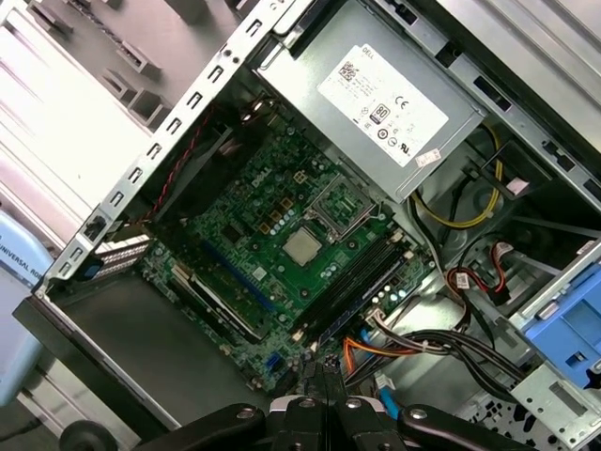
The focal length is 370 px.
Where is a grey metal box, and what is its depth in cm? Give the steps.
Position in the image: (299, 77)
Edges: (315, 38), (442, 159)
Apparent size = √((442 − 315)² + (159 − 38)²) = 175 px
Actual size ≈ 11.6 cm
Distance from the camera = focal length × actual size / apparent size = 370 × 11.6 / 175 = 24.5 cm
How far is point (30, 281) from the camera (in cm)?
43.9
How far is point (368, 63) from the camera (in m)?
0.242
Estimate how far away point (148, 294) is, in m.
0.419
